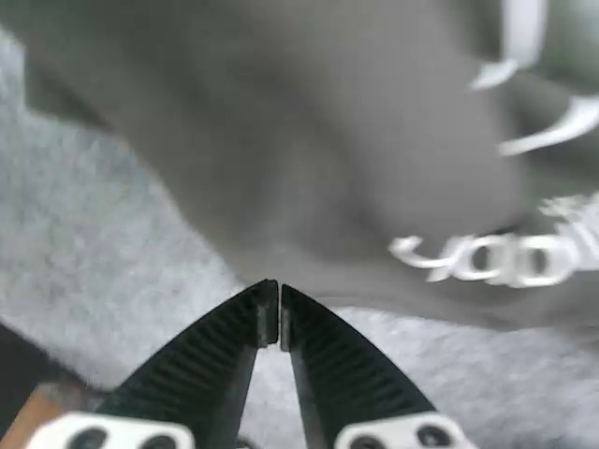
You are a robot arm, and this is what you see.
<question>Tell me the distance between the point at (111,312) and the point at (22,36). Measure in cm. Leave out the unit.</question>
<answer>12.6</answer>
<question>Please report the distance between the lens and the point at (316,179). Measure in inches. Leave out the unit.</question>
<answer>5.7</answer>
